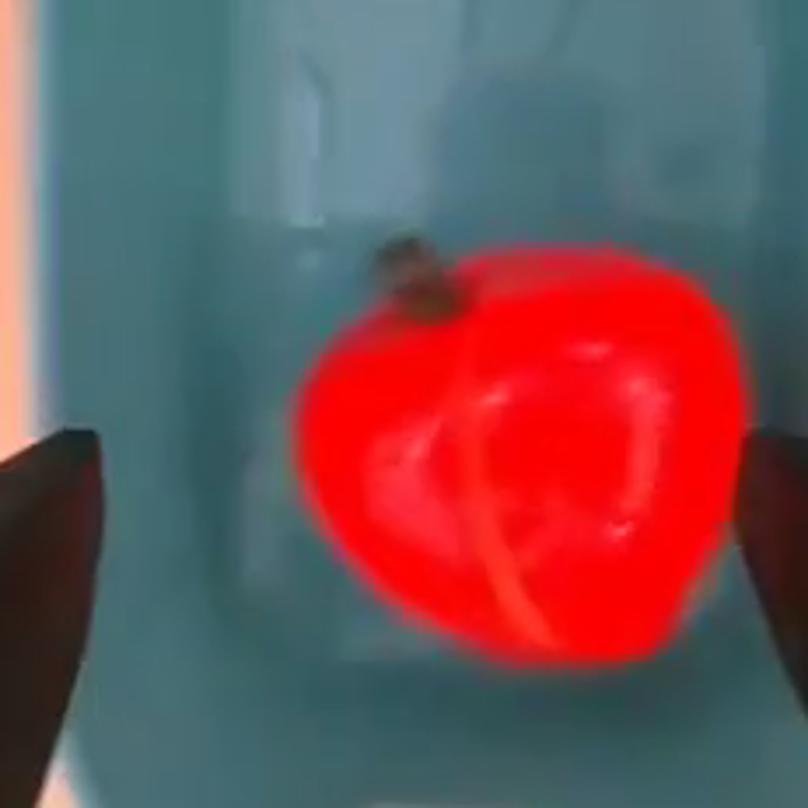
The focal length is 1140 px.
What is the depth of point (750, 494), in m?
0.106
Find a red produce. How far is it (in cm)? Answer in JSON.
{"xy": [526, 449], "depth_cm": 13.2}
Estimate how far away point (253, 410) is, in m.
0.181
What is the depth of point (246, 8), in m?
0.180
